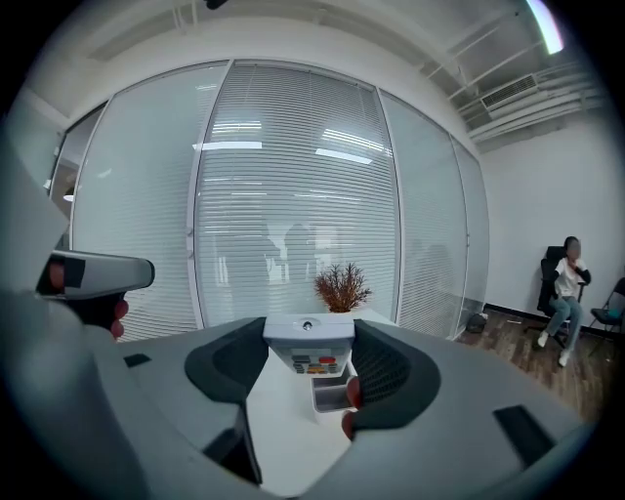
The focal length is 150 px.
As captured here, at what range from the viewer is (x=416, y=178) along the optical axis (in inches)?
33.41

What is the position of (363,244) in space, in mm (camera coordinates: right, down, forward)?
(265, -19, 749)

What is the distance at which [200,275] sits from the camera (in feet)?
1.804

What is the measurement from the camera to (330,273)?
705 mm

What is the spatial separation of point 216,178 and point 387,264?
983mm

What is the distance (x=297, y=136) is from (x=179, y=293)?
94.2cm

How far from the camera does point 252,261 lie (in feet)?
2.010

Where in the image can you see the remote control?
[309,349]

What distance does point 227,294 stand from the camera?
583mm

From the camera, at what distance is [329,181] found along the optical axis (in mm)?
693

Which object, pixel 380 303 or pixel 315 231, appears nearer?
pixel 315 231

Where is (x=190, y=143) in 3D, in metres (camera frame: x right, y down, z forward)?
(-0.591, -0.510, 0.498)

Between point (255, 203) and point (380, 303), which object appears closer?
point (255, 203)

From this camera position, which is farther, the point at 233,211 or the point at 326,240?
the point at 326,240

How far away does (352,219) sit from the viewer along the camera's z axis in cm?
72.8

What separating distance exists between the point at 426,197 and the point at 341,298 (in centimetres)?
95.0

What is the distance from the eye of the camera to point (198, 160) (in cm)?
50.9

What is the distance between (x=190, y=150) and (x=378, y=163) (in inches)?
39.55
